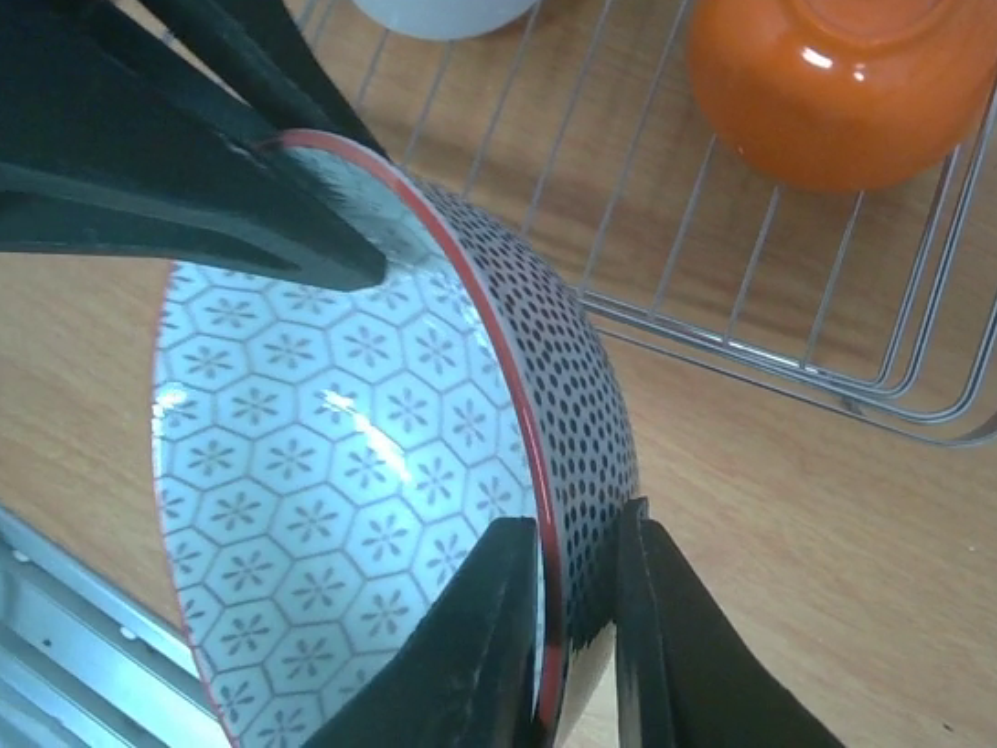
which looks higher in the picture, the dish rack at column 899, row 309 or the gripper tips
The dish rack at column 899, row 309
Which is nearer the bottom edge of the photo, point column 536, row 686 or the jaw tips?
Point column 536, row 686
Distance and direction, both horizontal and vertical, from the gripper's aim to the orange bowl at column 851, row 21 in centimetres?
Right: 8.7cm, then up: 5.4cm
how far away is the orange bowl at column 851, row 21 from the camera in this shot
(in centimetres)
22.7cm
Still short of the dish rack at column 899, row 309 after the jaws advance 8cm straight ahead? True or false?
True
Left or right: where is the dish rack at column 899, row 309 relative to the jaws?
Right
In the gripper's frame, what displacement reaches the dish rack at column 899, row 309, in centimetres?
Right: 13.1cm, then down: 5.7cm, then forward: 19.1cm
